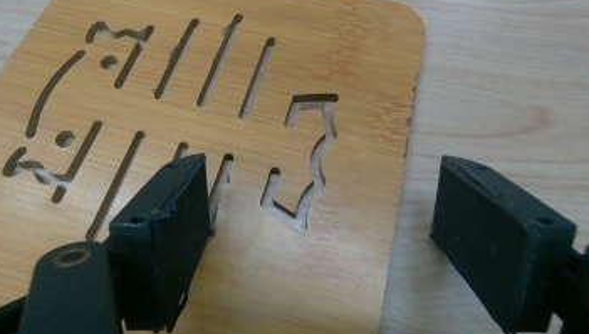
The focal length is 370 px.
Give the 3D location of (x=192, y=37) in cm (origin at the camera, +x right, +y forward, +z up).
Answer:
(-3.8, 13.4, 4.8)

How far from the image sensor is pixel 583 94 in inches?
5.00

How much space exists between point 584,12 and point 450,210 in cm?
11.9

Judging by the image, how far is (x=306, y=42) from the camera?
0.438 ft

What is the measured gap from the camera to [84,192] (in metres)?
0.11

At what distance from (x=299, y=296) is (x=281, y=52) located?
0.273 feet

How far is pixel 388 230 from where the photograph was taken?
107 millimetres

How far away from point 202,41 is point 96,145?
52 mm

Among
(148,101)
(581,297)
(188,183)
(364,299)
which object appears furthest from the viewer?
(148,101)

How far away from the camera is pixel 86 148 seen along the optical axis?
0.385 ft

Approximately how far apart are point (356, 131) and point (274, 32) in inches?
1.98

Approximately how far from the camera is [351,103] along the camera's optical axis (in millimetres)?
124

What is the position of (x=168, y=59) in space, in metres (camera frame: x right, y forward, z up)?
(-0.046, 0.130, 0.039)

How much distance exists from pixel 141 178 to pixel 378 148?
0.07 metres

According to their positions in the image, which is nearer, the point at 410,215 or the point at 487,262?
the point at 487,262

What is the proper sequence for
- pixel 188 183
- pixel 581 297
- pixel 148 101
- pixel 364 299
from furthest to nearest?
pixel 148 101 > pixel 364 299 > pixel 188 183 > pixel 581 297

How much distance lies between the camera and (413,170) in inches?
4.57

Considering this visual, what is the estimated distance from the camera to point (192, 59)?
5.14 inches

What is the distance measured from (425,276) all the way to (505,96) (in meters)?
0.07

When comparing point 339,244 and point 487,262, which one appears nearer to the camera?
point 487,262

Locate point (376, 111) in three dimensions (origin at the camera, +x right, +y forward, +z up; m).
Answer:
(0.028, 0.123, 0.019)

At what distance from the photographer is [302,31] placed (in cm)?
13.6

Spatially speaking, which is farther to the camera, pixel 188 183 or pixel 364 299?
pixel 364 299
